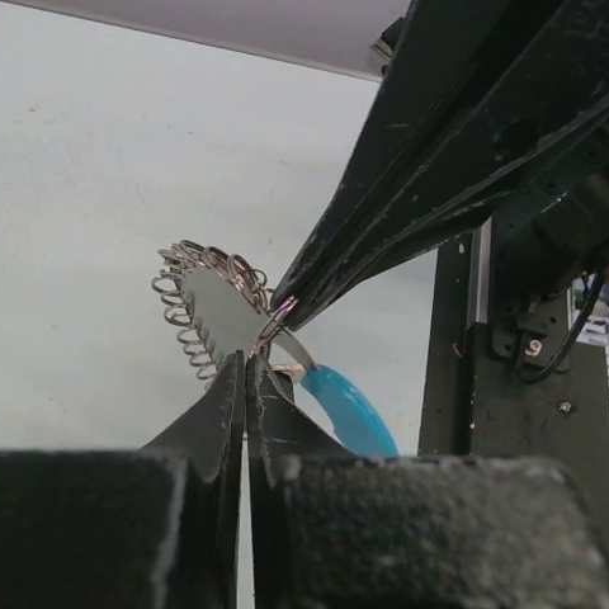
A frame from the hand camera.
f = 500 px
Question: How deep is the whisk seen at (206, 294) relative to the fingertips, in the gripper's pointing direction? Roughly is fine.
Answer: 4 cm

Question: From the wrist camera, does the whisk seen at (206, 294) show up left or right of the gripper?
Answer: left

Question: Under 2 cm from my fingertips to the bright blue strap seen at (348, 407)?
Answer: nope

